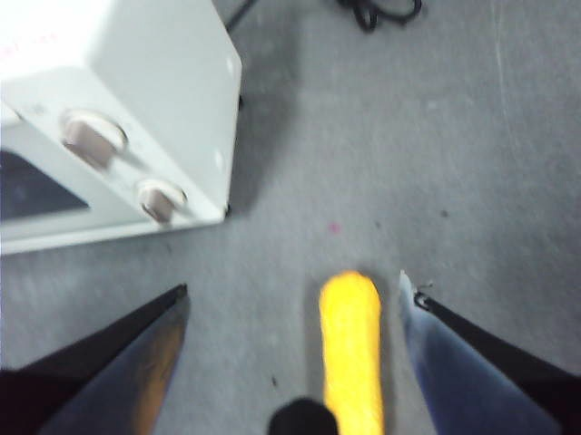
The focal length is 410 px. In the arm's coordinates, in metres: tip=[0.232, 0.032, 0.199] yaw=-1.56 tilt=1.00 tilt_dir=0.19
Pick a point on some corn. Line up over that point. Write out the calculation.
Corn: pixel (351, 348)
Where the gripper would land: (365, 411)
Offset right in the image ≈ -0.005 m
Offset up in the image ≈ 0.038 m
Image right, in the arm's axes = (cos(yaw), sin(yaw)) = (cos(-1.56), sin(-1.56)) = (0.011, -1.000)
Image up, in the arm's axes = (-sin(yaw), cos(yaw)) = (1.000, 0.011)
Move = offset right × image right + offset up × image up = -0.005 × (0.011, -1.000) + 0.038 × (1.000, 0.011) = (0.038, 0.005) m
Goal = tip + move = (0.232, 0.032) + (0.038, 0.005) = (0.270, 0.037) m
Length of the move = √(0.038² + 0.005²) = 0.038 m
Lined up before moving (within 0.02 m)? 0.038 ≥ 0.02, so no
